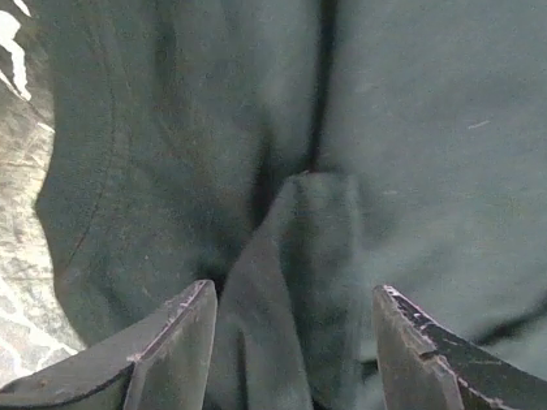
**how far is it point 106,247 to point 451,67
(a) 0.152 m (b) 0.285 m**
(a)

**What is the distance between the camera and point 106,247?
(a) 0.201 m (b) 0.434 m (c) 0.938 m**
(a)

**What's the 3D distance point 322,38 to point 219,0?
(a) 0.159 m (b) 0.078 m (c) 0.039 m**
(c)

